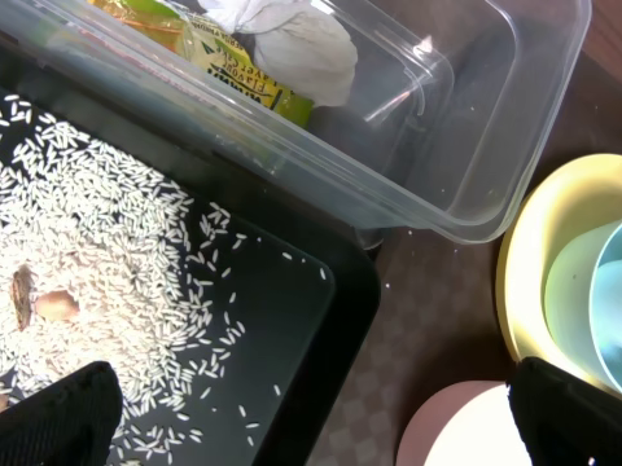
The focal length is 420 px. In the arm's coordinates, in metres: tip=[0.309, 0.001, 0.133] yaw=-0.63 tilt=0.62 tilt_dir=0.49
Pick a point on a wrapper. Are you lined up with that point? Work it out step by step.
Wrapper: pixel (233, 64)
Where the gripper would land if it went straight down: (233, 318)
Error right in the picture ≈ -0.007 m
Error up in the picture ≈ 0.131 m
Picture right, in the arm's axes = (cos(yaw), sin(yaw)) = (cos(-0.63), sin(-0.63)) = (0.808, -0.589)
Picture up, in the arm's axes = (-sin(yaw), cos(yaw)) = (0.589, 0.808)
Move = error right * picture right + error up * picture up = -0.007 * (0.808, -0.589) + 0.131 * (0.589, 0.808) = (0.072, 0.110) m
Target = tip + move = (0.309, 0.001) + (0.072, 0.110) = (0.381, 0.111) m
Distance to move = sqrt(0.072^2 + 0.110^2) = 0.131 m
Lined up (within 0.02 m)? 0.131 >= 0.02, so no
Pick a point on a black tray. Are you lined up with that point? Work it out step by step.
Black tray: pixel (340, 304)
Where the gripper would land if it went straight down: (233, 318)
Error right in the picture ≈ 0.060 m
Error up in the picture ≈ 0.008 m
Picture right, in the arm's axes = (cos(yaw), sin(yaw)) = (cos(-0.63), sin(-0.63)) = (0.808, -0.589)
Picture up, in the arm's axes = (-sin(yaw), cos(yaw)) = (0.589, 0.808)
Move = error right * picture right + error up * picture up = 0.060 * (0.808, -0.589) + 0.008 * (0.589, 0.808) = (0.053, -0.029) m
Target = tip + move = (0.309, 0.001) + (0.053, -0.029) = (0.362, -0.028) m
Distance to move = sqrt(0.053^2 + (-0.029)^2) = 0.060 m
Lined up (within 0.02 m)? 0.060 >= 0.02, so no
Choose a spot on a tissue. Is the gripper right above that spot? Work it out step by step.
Tissue: pixel (307, 52)
Where the gripper would land if it went straight down: (233, 318)
Error right in the picture ≈ 0.029 m
Error up in the picture ≈ 0.136 m
Picture right, in the arm's axes = (cos(yaw), sin(yaw)) = (cos(-0.63), sin(-0.63)) = (0.808, -0.589)
Picture up, in the arm's axes = (-sin(yaw), cos(yaw)) = (0.589, 0.808)
Move = error right * picture right + error up * picture up = 0.029 * (0.808, -0.589) + 0.136 * (0.589, 0.808) = (0.104, 0.093) m
Target = tip + move = (0.309, 0.001) + (0.104, 0.093) = (0.413, 0.094) m
Distance to move = sqrt(0.104^2 + 0.093^2) = 0.140 m
Lined up (within 0.02 m)? 0.140 >= 0.02, so no
